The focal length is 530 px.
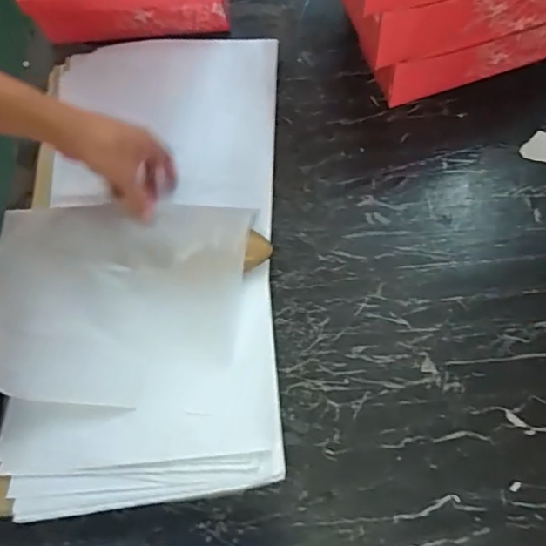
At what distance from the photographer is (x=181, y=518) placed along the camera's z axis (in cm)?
60.4

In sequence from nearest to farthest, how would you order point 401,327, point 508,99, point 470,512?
point 470,512, point 401,327, point 508,99

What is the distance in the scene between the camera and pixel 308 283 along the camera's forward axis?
664mm

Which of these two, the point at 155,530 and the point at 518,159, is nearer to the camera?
the point at 155,530

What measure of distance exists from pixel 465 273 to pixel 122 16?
0.625 m

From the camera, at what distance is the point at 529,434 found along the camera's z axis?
574mm

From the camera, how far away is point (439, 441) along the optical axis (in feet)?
1.926

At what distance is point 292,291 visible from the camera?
66.3cm

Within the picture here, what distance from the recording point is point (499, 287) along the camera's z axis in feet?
2.062

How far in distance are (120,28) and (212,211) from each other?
387 millimetres

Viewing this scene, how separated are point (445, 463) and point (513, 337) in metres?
0.164

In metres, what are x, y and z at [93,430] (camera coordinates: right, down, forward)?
(-0.181, 0.160, 0.597)

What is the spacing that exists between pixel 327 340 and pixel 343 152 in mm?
259

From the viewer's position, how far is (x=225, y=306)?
61.2 centimetres

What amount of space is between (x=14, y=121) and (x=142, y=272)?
19.8 centimetres

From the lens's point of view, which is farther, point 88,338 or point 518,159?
point 518,159

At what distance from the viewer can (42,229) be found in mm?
609

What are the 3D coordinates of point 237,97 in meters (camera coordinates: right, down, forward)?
(-0.048, -0.260, 0.761)

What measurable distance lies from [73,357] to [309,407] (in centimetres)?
26.0

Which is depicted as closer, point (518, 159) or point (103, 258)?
point (103, 258)

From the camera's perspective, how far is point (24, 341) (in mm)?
591

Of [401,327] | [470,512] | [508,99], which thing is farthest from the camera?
[508,99]

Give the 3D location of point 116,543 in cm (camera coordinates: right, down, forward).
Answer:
(-15.7, 27.8, 60.7)
